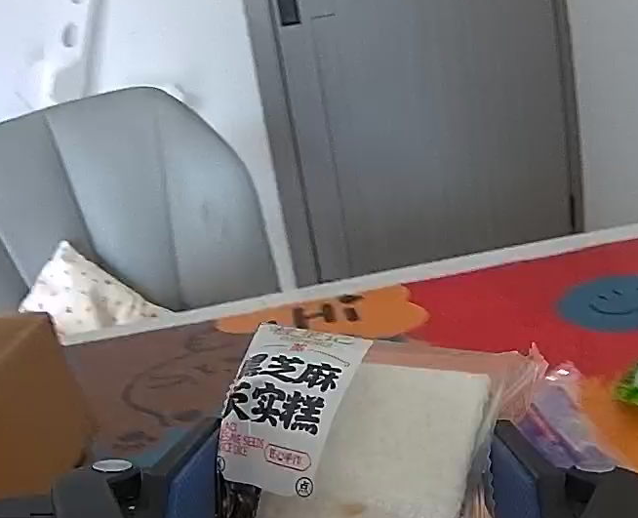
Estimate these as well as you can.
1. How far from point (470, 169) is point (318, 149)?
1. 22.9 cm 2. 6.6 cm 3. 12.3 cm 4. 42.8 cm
4
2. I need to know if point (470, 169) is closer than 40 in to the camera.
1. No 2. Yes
1
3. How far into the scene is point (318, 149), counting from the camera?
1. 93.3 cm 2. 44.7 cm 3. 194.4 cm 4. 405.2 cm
3
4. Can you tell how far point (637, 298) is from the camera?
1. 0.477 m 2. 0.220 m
1
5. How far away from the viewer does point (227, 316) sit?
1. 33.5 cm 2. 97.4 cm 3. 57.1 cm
3
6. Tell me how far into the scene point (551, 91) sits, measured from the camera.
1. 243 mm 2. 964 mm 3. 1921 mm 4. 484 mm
3
